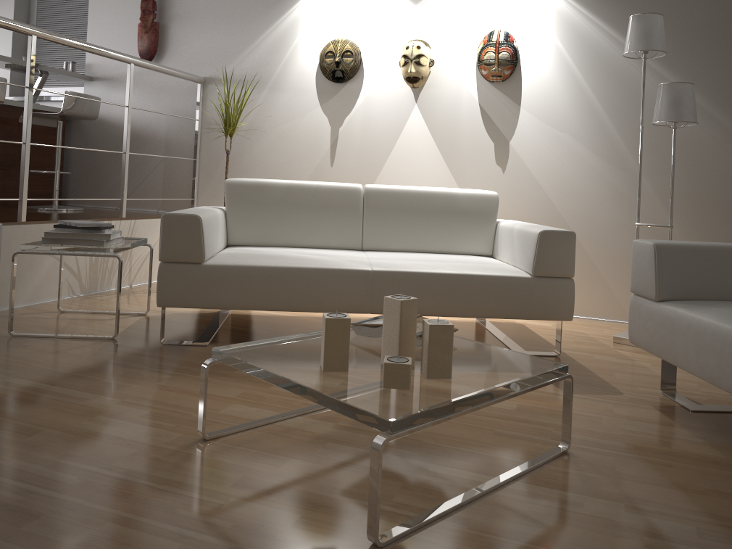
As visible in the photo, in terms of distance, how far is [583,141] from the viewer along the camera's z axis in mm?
3764

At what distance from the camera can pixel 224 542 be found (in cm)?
137

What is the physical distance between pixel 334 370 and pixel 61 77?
174 inches

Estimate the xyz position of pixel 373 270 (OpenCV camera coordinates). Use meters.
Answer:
(0.03, -0.02, 2.72)

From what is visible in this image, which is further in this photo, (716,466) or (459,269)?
(459,269)

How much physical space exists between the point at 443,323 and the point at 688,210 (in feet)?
8.56

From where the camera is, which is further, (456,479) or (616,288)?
(616,288)

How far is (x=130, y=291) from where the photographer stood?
13.2 ft

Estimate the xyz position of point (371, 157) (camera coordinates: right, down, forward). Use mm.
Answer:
(37, -795, 4250)

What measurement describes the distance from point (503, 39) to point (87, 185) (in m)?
3.50

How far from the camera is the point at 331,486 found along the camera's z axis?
5.33 ft

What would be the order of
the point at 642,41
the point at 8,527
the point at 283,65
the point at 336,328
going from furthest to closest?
the point at 283,65, the point at 642,41, the point at 336,328, the point at 8,527

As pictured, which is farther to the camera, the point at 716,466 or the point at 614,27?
the point at 614,27

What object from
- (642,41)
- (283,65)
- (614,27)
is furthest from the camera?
(283,65)

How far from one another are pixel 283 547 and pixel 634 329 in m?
1.59

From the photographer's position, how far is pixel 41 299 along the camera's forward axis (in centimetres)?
356

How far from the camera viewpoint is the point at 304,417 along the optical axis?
6.77 feet

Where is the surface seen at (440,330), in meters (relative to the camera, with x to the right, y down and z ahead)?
(0.19, 0.14, 1.64)

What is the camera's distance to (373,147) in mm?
4238

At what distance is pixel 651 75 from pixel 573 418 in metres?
2.36

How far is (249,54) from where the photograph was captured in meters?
4.50

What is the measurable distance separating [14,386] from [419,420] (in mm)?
1519

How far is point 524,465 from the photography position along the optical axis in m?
1.77
